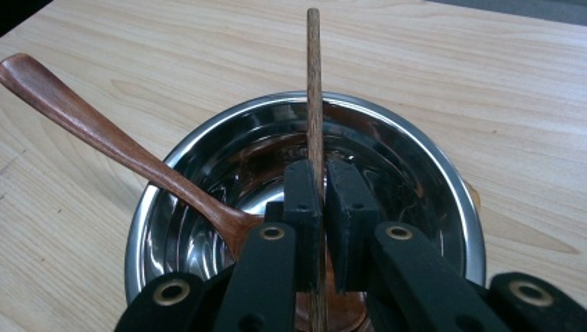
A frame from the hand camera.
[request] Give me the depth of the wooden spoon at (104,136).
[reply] 12.7 cm
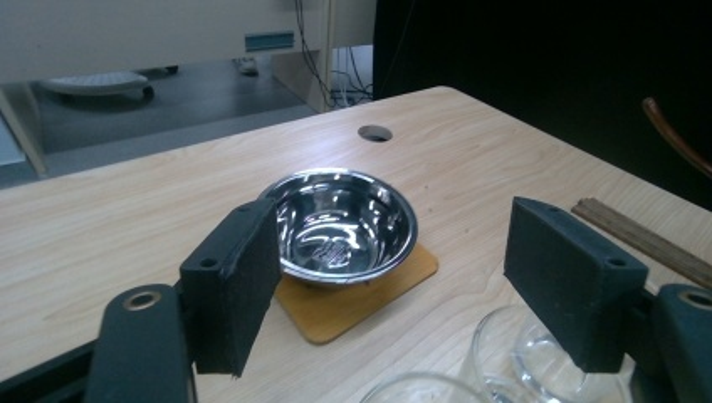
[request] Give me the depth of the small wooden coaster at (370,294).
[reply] 29.6 cm
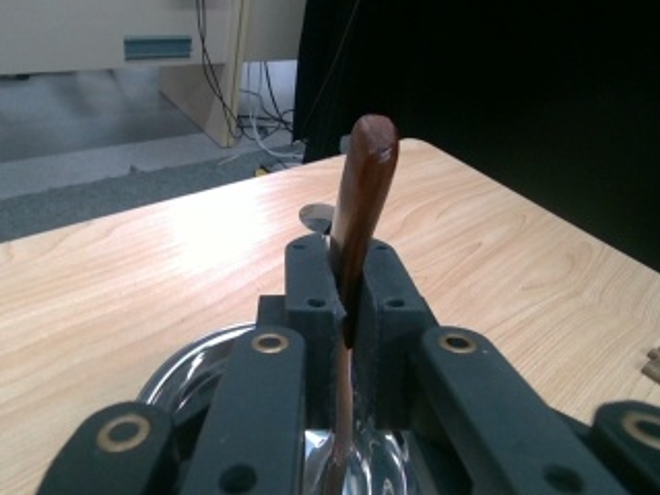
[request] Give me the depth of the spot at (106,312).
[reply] 26.9 cm
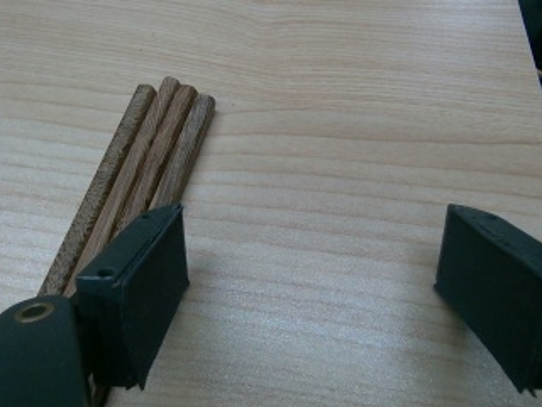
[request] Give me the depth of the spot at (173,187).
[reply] 11.3 cm
